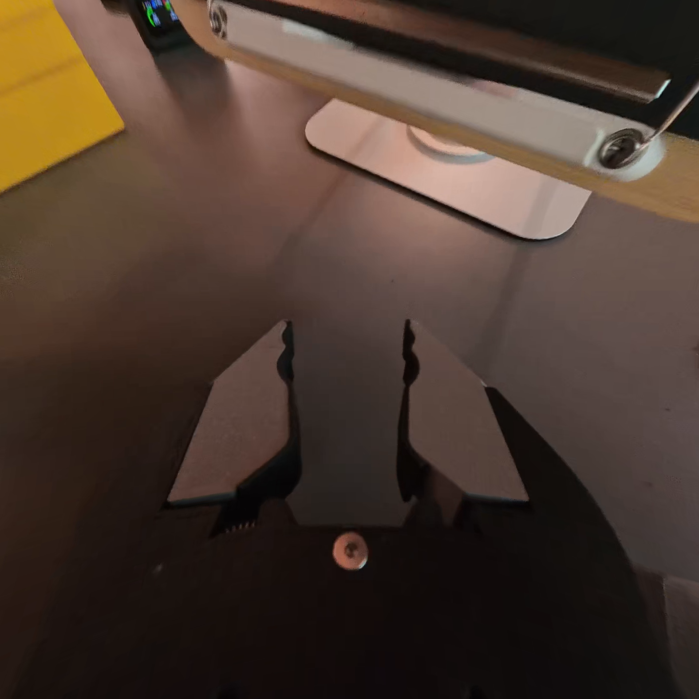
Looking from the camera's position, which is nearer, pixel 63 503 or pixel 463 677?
pixel 463 677

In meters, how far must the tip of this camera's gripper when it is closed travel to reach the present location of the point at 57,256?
0.228

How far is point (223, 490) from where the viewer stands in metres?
0.063

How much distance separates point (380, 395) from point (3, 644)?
0.200m

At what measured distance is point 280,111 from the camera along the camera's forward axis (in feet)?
0.888

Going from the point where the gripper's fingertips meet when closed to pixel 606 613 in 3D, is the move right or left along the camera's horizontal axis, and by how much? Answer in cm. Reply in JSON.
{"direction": "right", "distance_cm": 4.1}

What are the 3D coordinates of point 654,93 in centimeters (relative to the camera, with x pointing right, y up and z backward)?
(10.4, 8.7, -10.0)

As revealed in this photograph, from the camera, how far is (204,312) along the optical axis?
0.624ft

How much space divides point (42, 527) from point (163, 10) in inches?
17.99

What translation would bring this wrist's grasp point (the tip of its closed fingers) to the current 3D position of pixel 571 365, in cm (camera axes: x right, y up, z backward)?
(12.6, -2.3, -1.2)

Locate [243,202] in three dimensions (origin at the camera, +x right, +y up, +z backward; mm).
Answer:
(-82, 114, -228)

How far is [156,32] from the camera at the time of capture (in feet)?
1.002

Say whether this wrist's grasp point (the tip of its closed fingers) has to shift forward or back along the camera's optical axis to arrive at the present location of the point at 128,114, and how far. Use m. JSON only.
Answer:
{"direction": "forward", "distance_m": 0.127}

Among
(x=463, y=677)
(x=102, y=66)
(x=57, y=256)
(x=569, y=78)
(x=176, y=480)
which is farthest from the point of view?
(x=102, y=66)

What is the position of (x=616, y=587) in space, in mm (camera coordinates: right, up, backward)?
(45, -40, -49)

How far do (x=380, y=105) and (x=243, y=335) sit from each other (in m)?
0.140

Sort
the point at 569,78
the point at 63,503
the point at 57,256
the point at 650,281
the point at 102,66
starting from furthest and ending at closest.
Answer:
the point at 102,66 → the point at 57,256 → the point at 650,281 → the point at 63,503 → the point at 569,78

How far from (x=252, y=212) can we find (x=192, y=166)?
0.263ft

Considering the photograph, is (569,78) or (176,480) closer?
(176,480)

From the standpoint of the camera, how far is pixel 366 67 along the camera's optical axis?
12.5cm

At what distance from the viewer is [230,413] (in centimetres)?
8.2

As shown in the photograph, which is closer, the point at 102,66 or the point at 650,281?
the point at 650,281

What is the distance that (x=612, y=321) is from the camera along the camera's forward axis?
0.174m

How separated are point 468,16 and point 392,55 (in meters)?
0.032

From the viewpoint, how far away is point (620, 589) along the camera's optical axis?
0.160ft

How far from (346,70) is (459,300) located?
0.129m

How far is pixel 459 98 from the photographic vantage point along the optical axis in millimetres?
114
